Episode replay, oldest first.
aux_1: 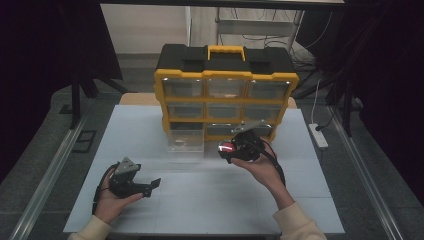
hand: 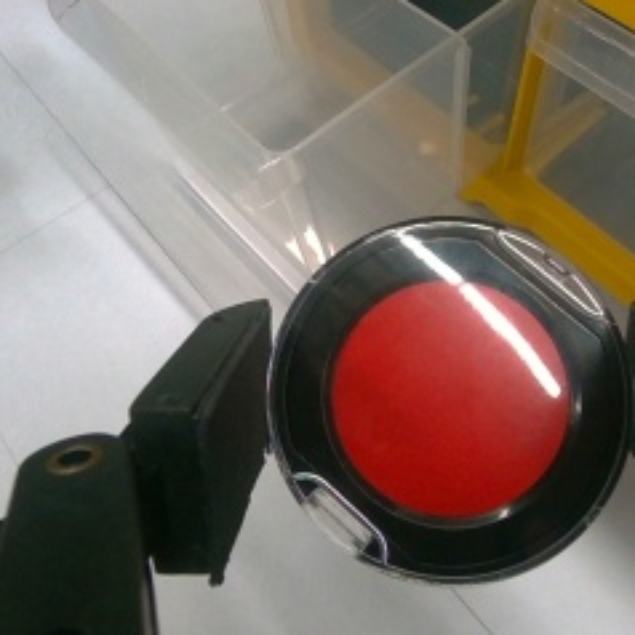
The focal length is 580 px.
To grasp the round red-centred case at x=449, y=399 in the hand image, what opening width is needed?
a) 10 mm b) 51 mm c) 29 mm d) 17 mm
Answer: b)
